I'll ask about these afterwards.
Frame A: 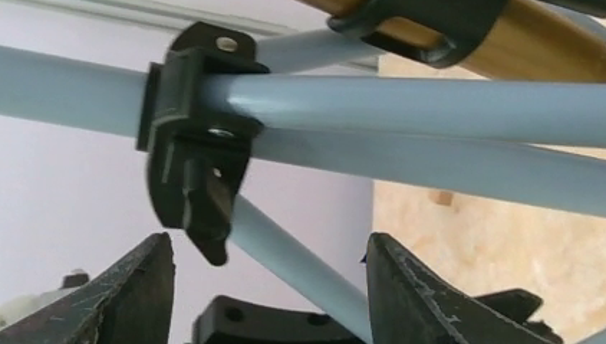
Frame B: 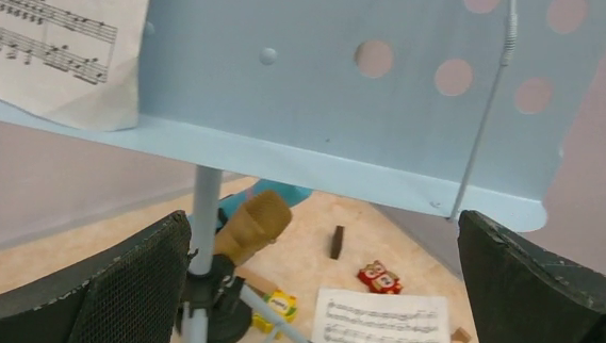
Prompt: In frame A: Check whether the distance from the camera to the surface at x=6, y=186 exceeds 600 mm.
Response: Yes.

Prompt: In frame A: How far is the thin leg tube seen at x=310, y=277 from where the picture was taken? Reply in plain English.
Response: 203 mm from the camera.

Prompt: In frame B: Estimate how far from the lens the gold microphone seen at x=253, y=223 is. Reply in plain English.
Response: The depth is 422 mm.

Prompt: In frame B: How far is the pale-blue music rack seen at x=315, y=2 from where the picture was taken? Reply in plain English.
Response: About 225 mm.

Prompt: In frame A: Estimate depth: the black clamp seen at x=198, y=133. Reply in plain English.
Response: I'd say 170 mm.

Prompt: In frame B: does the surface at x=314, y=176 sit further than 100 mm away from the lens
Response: Yes.

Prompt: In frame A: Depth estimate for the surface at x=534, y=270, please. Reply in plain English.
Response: About 471 mm from the camera.

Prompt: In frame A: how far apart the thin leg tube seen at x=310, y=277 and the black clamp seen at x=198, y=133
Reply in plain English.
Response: Best guess: 64 mm.

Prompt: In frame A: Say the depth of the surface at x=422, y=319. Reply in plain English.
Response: I'd estimate 94 mm.

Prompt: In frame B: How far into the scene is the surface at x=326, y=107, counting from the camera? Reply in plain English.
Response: I'd say 247 mm.

